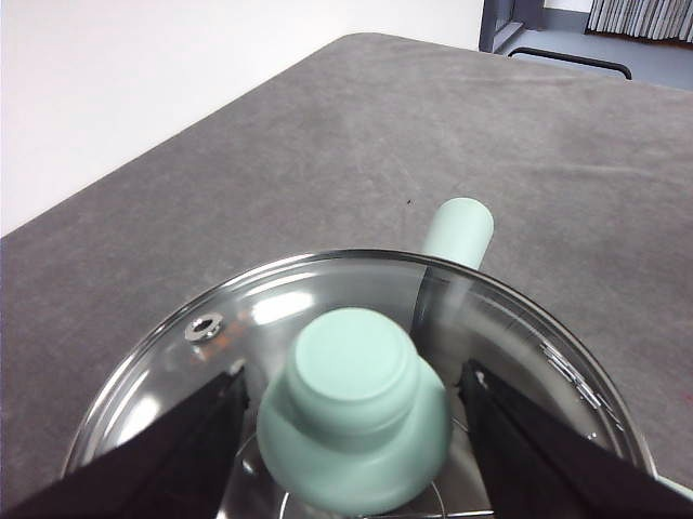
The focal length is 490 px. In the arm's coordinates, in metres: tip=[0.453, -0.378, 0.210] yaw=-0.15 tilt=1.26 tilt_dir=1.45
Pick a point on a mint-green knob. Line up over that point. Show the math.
Mint-green knob: at (356, 423)
Going straight down, the gripper lands at: (358, 377)
Gap right in the image ~ 0.000 m
Gap up in the image ~ -0.018 m
Image right, in the arm's axes = (cos(yaw), sin(yaw)) = (cos(-0.15), sin(-0.15)) = (0.989, -0.149)
Image up, in the arm's axes = (-sin(yaw), cos(yaw)) = (0.149, 0.989)
Move = gap right * image right + gap up * image up = 0.000 * (0.989, -0.149) + (-0.018) * (0.149, 0.989) = (-0.003, -0.018) m
Goal = tip + move = (0.453, -0.378) + (-0.003, -0.018) = (0.450, -0.396) m
Length of the move = sqrt((-0.003)**2 + (-0.018)**2) = 0.018 m
Already lined up (within 0.02 m)? 0.018 < 0.02, so yes
